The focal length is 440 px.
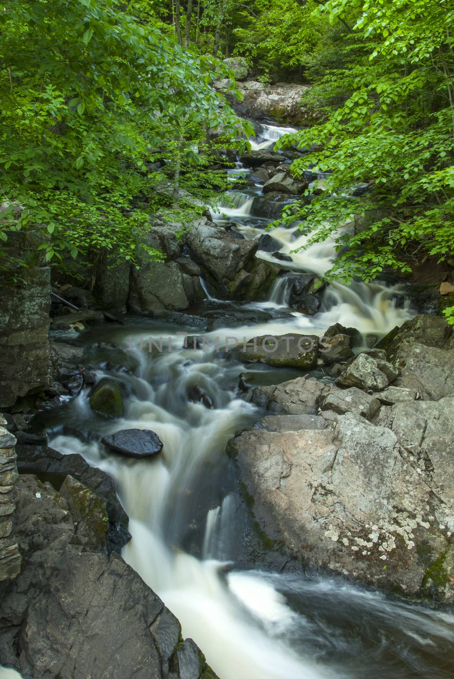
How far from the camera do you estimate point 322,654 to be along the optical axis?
3.72 metres

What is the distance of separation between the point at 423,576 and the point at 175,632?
2.46 m

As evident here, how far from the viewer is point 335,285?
1107cm

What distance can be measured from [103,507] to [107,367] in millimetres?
3818

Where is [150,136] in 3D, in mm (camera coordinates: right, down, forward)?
(-665, -1775, 3835)

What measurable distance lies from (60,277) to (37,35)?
7045 millimetres

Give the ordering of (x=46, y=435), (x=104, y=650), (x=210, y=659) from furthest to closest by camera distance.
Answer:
(x=46, y=435) > (x=210, y=659) > (x=104, y=650)

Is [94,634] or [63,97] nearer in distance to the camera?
[94,634]

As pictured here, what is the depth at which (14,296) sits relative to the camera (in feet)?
18.5

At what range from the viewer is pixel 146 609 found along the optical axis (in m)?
3.31

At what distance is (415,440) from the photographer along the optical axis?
16.3 feet

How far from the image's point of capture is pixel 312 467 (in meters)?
4.89

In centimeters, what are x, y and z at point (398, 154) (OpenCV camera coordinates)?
(241, -260, 618)

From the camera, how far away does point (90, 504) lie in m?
4.05

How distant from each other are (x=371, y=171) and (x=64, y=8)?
15.0 feet

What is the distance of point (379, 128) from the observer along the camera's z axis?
6.44 meters

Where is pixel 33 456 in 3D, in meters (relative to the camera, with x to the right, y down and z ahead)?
(-2.24, 1.35, 5.07)

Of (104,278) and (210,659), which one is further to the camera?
(104,278)

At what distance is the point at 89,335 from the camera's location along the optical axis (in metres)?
8.84

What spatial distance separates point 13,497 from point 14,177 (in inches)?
131

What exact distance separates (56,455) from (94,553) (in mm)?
1889

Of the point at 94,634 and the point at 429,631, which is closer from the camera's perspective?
the point at 94,634

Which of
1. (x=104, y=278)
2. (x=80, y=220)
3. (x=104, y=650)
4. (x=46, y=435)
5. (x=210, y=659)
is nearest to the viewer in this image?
(x=104, y=650)
